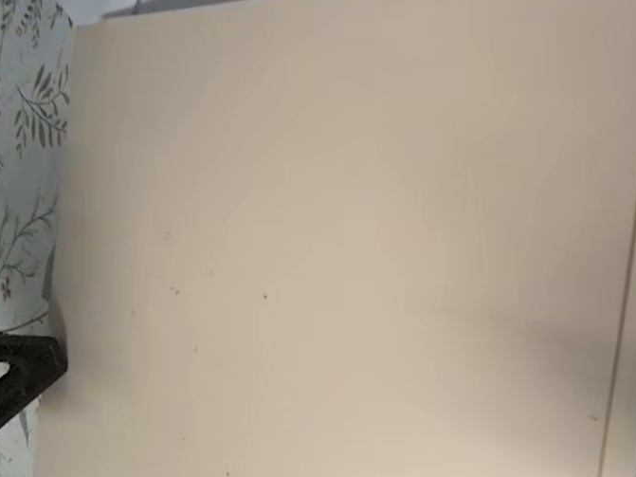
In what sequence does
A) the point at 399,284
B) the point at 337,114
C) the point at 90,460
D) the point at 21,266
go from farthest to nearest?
the point at 21,266
the point at 90,460
the point at 337,114
the point at 399,284

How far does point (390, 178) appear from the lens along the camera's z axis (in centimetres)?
18.3

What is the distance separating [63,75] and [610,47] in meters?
0.270

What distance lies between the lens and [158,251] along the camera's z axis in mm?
260

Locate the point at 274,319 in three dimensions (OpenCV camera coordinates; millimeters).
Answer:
(-13, 25, 209)

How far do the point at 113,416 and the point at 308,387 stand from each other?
0.113m

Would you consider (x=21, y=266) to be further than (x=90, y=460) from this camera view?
Yes

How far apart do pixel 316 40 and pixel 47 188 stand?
7.30 inches

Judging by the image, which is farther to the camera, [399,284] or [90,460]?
[90,460]

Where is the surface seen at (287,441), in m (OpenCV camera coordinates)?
(-0.009, 0.060, 0.199)

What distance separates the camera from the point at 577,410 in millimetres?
134

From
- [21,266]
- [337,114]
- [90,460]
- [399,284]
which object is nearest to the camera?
[399,284]

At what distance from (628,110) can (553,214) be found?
27 mm

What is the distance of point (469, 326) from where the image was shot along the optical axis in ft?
0.519

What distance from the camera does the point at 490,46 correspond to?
165 millimetres

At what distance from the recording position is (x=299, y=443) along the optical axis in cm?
19.6

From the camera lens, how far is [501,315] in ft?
0.498

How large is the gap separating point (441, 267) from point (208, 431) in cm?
10.8

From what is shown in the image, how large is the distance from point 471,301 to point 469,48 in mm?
62

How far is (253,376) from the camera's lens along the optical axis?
0.701 feet

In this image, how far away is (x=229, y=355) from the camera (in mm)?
224

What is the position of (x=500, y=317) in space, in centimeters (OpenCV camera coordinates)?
(4.5, 1.8, 15.2)
